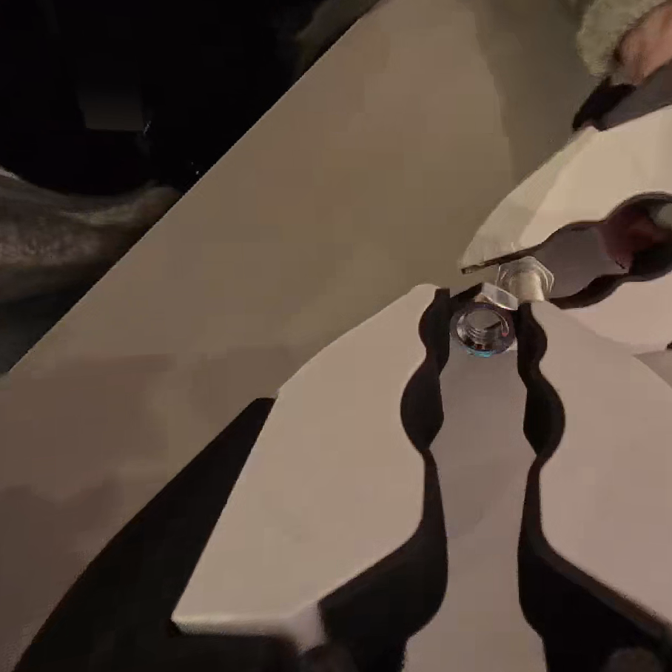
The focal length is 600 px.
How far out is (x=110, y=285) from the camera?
295 mm

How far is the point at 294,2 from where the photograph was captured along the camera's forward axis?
33.6 centimetres

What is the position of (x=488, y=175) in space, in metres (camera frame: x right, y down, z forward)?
(0.082, -0.085, 0.303)

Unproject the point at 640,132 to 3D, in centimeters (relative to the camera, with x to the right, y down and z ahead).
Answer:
(8.9, -6.0, 15.8)

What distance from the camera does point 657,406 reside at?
0.085 m

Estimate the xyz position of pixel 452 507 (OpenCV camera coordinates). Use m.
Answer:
(0.058, 0.081, 0.277)

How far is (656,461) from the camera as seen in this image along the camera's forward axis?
0.076 m

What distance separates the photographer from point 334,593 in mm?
68

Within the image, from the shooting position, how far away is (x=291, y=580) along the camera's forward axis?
0.234ft

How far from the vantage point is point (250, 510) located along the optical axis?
0.081 meters

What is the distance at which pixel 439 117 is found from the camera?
1.011 ft

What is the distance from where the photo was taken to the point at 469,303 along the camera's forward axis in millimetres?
136
